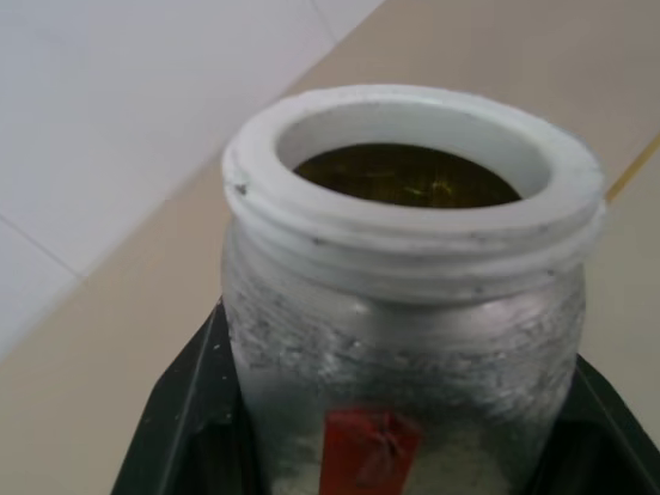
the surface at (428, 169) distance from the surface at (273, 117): 0.023 m
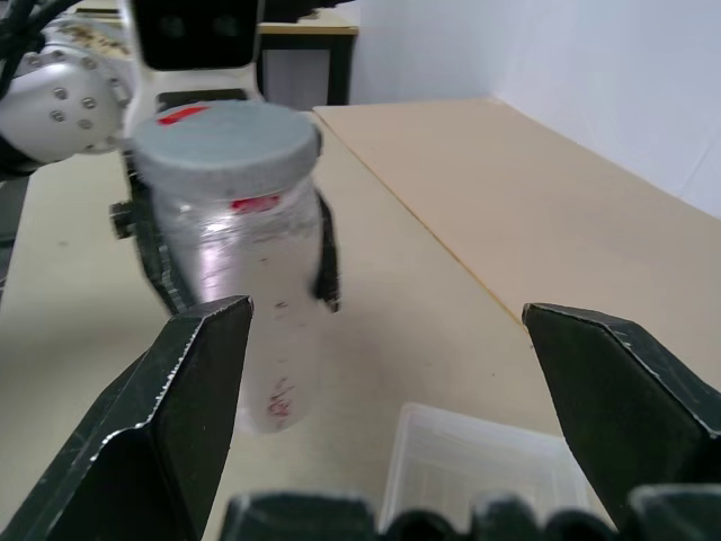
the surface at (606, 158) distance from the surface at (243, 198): 0.798 m
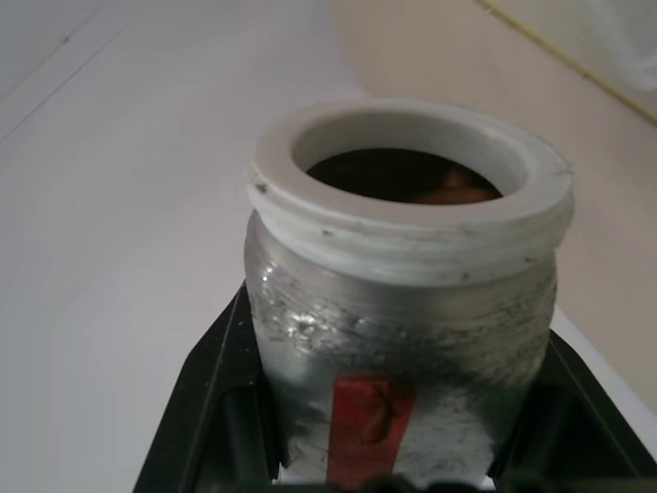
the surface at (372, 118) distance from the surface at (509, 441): 0.057 m
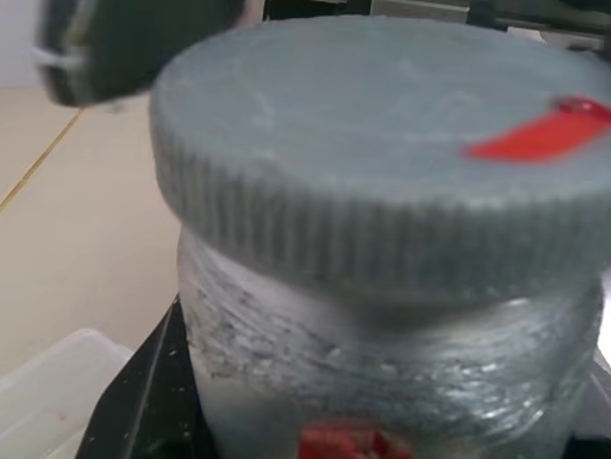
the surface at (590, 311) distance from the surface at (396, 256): 0.023 m
